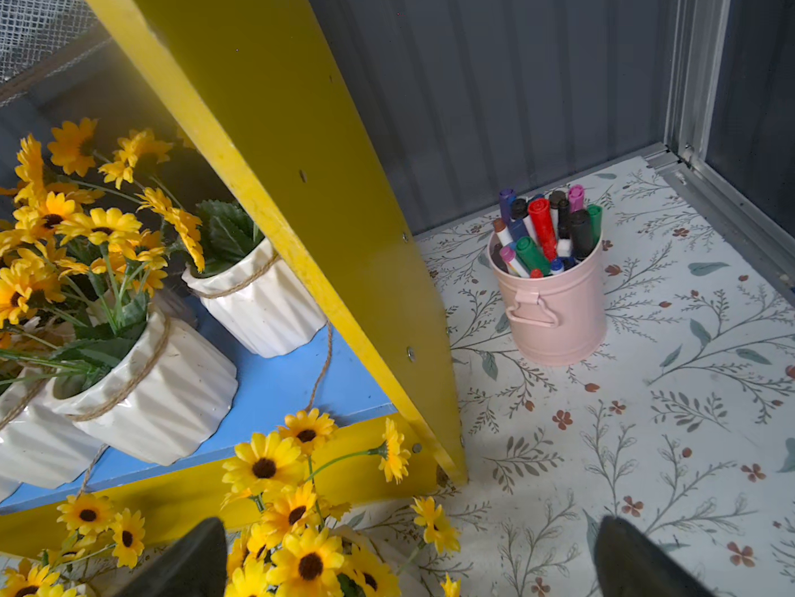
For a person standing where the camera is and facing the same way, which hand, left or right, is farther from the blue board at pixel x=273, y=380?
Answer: Right
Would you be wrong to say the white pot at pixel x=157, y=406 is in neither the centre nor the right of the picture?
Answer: No
